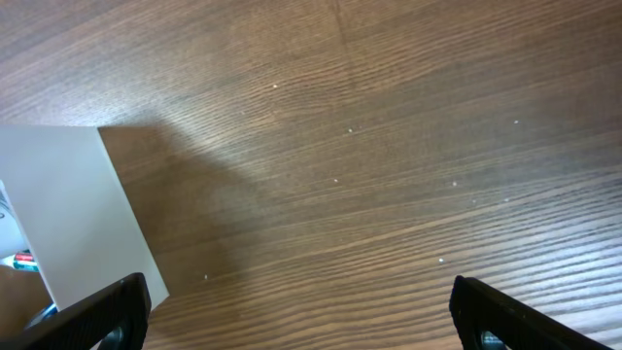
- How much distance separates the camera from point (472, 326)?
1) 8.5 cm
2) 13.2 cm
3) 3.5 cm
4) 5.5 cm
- 1
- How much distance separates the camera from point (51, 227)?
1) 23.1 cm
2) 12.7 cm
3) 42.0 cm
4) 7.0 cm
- 1
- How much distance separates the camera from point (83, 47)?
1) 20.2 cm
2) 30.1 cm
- 2
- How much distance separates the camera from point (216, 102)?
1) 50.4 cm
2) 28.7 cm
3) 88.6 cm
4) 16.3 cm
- 2
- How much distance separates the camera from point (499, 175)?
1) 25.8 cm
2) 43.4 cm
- 1
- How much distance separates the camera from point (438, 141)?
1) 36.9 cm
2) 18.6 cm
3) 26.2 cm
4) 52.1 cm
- 3
